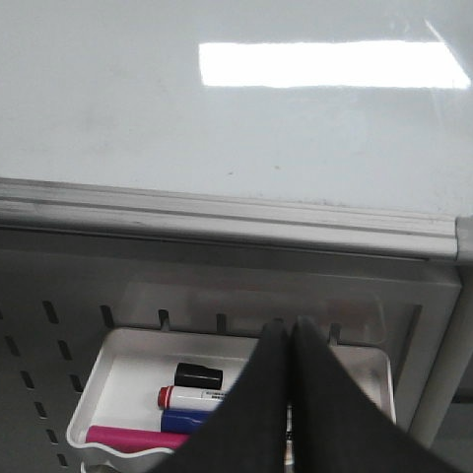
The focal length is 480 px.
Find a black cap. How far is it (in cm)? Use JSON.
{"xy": [199, 374], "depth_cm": 33.5}
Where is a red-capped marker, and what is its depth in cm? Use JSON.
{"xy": [190, 397], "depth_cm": 32.3}
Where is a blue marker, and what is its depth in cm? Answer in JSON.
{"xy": [183, 421], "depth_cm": 30.9}
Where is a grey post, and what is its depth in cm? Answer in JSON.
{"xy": [464, 356], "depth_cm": 32.2}
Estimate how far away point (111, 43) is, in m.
0.238
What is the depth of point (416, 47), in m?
0.242
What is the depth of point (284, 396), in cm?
8.2
